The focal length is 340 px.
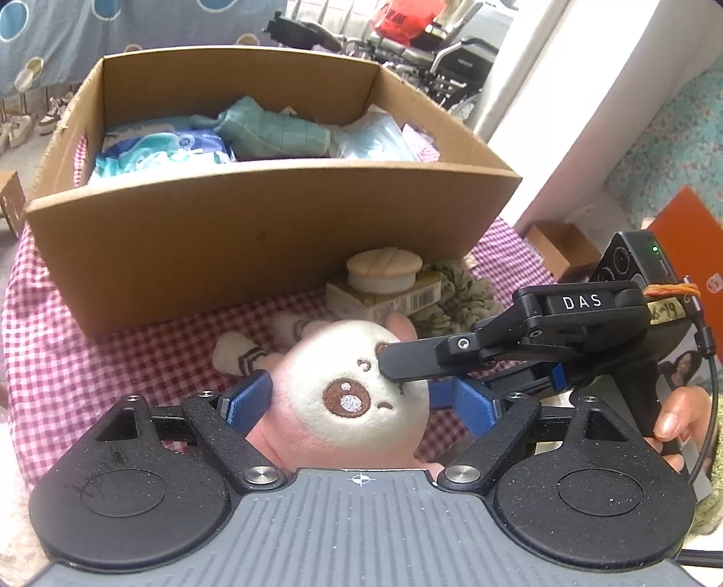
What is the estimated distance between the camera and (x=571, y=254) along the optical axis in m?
1.069

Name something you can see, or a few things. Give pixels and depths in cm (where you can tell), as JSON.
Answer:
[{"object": "orange box", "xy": [687, 243]}, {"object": "teal cloth", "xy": [270, 131], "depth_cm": 31.7}, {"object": "round puff", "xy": [384, 272], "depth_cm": 21.8}, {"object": "checked tablecloth", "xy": [68, 375]}, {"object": "cardboard box", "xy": [270, 235], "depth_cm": 17.9}]

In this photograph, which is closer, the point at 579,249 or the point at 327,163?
the point at 327,163

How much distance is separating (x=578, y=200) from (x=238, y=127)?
1.228 meters

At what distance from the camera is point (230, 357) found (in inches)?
7.45

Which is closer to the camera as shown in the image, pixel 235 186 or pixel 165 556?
pixel 165 556

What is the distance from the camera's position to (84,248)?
0.116 m

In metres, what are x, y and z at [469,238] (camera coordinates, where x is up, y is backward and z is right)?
(0.055, -0.302, 0.099)

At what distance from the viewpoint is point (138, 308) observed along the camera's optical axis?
0.168 m

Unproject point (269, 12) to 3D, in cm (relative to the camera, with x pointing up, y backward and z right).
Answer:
(129.5, -109.2, -42.7)

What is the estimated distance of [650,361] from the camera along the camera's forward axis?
0.130 metres

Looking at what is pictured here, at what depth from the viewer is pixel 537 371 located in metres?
0.183

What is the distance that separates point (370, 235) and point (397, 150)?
0.208 meters

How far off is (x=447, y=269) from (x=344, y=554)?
286 millimetres

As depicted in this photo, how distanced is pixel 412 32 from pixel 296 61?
1111 millimetres

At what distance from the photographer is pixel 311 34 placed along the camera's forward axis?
0.935 metres

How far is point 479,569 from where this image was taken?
3.4 centimetres

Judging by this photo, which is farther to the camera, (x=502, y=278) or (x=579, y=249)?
(x=579, y=249)
